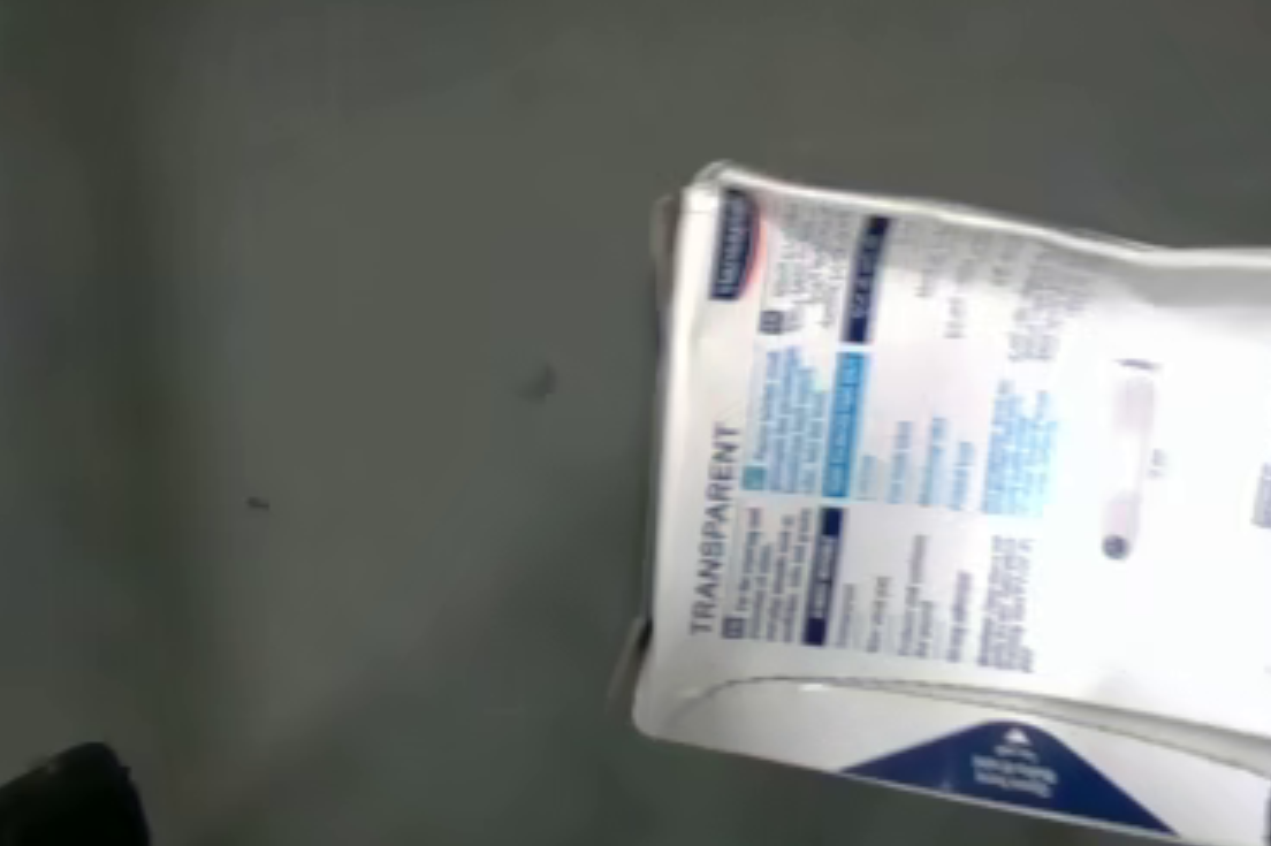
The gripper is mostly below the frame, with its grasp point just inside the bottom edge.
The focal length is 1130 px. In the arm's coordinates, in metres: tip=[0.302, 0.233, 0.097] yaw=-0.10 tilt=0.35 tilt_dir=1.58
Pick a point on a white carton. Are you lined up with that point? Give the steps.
White carton: at (1100, 481)
Where the gripper would land: (726, 577)
Gap right in the image ≈ 0.055 m
Gap up in the image ≈ 0.017 m
Image right, in the arm's axes = (cos(yaw), sin(yaw)) = (cos(-0.10), sin(-0.10)) = (0.995, -0.100)
Image up, in the arm's axes = (-sin(yaw), cos(yaw)) = (0.100, 0.995)
Move = gap right × image right + gap up × image up = 0.055 × (0.995, -0.100) + 0.017 × (0.100, 0.995) = (0.056, 0.011) m
Goal = tip + move = (0.302, 0.233) + (0.056, 0.011) = (0.358, 0.244) m
Distance to move = √(0.056² + 0.011²) = 0.057 m
Lined up (within 0.02 m)? 0.057 ≥ 0.02, so no
